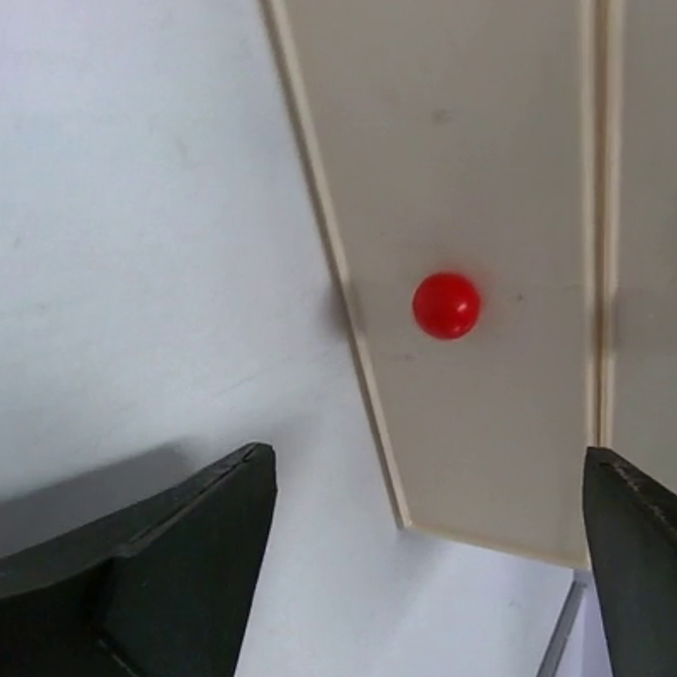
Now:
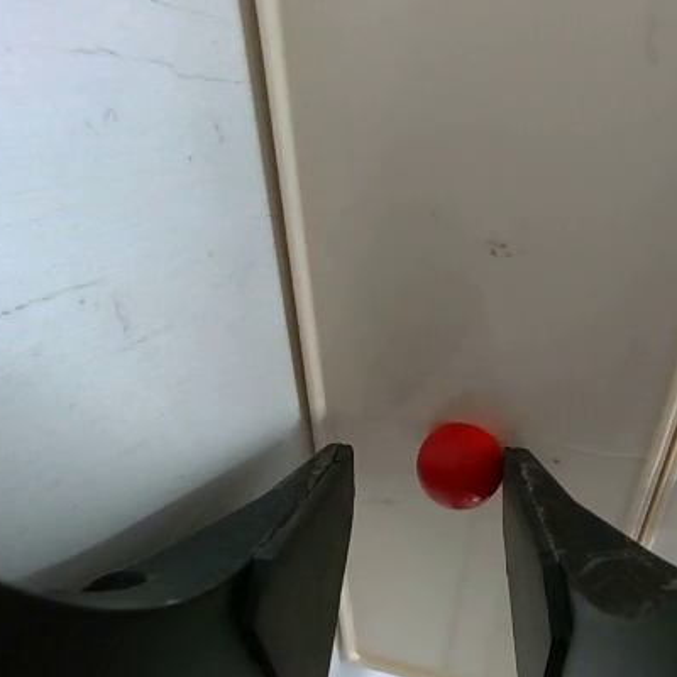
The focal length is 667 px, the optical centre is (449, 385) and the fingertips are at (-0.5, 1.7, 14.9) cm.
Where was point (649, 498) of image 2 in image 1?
[595, 321]
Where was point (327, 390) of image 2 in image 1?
[348, 259]
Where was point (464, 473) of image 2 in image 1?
[449, 310]
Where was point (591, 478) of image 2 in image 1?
[551, 310]
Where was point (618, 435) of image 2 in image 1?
[562, 266]
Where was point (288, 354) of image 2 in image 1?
[314, 232]
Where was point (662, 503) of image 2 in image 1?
[609, 326]
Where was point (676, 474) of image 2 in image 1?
[612, 296]
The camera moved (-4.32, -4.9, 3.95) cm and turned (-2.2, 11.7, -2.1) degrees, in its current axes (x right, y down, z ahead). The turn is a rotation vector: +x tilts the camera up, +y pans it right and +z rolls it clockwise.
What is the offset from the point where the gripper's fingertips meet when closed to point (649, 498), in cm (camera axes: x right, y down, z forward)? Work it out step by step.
In image 1: (595, 321)
Lens distortion: small
Corrected for the turn = (595, 321) rotated by (2.2, -11.7, 2.1) degrees = (460, 300)
Shift in y = 300 - 498 = -198 px
Pixels from centre = 300 - 385 = -85 px
Depth = (focal length * move down - pixels from centre * move ahead) / shift = (667 * (-4.9) - (-85) * 3.95) / (-198) = (-3268.3 - (-335.75)) / (-198) = -2932.55 / (-198) = 14.8 cm
Right of the camera = (x - centre x) * depth / focal length = (649 - 449) * 14.8 / 667 = 4.4 cm
Down from the camera = (y - centre y) * depth / focal length = (498 - 385) * 14.8 / 667 = 2.5 cm
Offset = (right, down, depth) - fingertips = (4.4, 2.5, 14.8) - (-0.5, 1.7, 14.9) = (4.9, 0.8, -0.1) cm
Between the fingers? maybe
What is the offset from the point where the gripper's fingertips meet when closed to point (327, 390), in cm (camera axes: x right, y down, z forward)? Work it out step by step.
In image 1: (348, 259)
Lens distortion: small
Corrected for the turn = (348, 259) rotated by (2.2, -11.7, 2.1) degrees = (206, 218)
Shift in y = 218 - 390 = -172 px
Pixels from centre = 218 - 385 = -167 px
Depth = (focal length * move down - pixels from centre * move ahead) / shift = (667 * (-4.9) - (-167) * 3.95) / (-172) = (-3268.3 - (-659.65)) / (-172) = -2608.65 / (-172) = 15.2 cm
Right of the camera = (x - centre x) * depth / focal length = (327 - 449) * 15.2 / 667 = -2.8 cm
Down from the camera = (y - centre y) * depth / focal length = (390 - 385) * 15.2 / 667 = 0.1 cm
Offset = (right, down, depth) - fingertips = (-2.8, 0.1, 15.2) - (-0.5, 1.7, 14.9) = (-2.3, -1.6, 0.3) cm
Between the fingers? maybe
